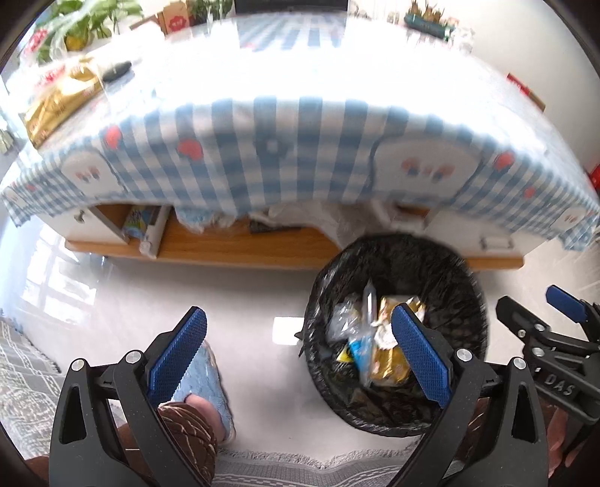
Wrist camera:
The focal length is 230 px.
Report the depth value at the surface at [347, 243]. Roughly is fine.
Roughly 14 inches.

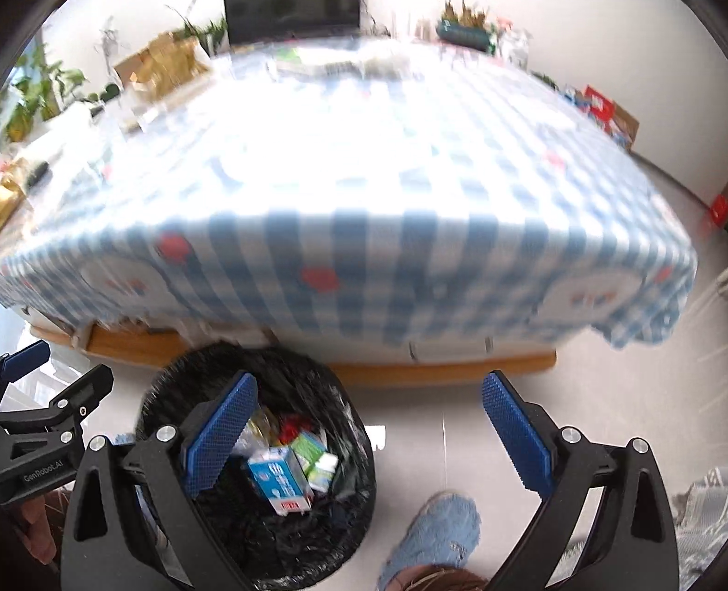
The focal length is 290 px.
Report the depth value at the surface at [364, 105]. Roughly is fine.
Roughly 7 inches.

